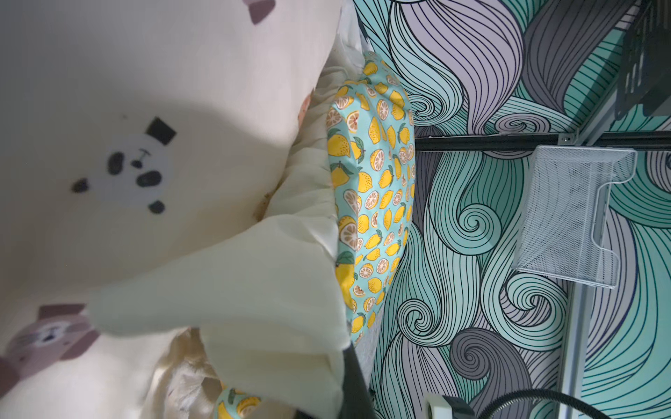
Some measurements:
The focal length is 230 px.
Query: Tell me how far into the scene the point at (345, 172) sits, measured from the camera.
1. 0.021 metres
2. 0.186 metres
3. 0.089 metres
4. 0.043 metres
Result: 2
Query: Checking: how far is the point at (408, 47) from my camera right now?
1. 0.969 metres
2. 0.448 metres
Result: 2
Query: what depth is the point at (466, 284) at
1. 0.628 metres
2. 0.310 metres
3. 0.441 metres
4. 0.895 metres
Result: 1
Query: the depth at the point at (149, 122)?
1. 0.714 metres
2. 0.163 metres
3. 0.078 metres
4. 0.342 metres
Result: 3
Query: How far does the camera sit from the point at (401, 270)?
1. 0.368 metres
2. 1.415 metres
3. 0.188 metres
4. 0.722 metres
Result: 4
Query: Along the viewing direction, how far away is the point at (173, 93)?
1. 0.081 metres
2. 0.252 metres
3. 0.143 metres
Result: 1
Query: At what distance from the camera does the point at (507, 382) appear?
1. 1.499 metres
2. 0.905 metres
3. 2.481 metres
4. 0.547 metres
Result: 4
